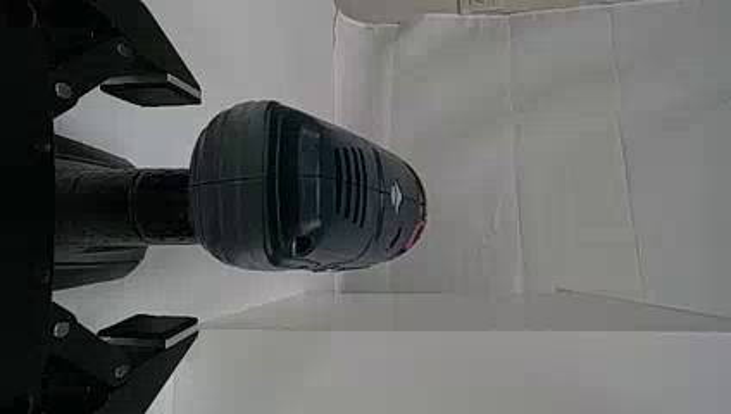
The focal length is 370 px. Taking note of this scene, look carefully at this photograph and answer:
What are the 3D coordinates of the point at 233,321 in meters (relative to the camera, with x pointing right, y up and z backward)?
(-0.107, -0.091, -0.302)

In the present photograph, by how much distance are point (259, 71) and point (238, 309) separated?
0.281m

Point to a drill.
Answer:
(233,188)

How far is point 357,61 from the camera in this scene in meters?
0.907

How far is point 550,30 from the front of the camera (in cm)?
86.4

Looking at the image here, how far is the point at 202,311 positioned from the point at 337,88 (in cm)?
69.0

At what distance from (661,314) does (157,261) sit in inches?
15.01

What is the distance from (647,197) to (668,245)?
0.346 feet

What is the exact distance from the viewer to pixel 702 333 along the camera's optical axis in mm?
224

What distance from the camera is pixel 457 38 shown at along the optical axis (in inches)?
34.97

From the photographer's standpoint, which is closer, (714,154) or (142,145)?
(142,145)

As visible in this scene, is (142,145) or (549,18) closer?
(142,145)

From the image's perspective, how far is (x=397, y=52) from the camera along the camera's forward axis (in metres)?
0.900

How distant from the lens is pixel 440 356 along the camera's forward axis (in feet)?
0.794

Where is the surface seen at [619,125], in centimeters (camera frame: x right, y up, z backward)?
(55.9, 18.5, -80.9)

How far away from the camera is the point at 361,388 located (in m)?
0.245

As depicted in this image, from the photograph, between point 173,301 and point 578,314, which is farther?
point 578,314

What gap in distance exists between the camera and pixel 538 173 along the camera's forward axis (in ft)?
2.666
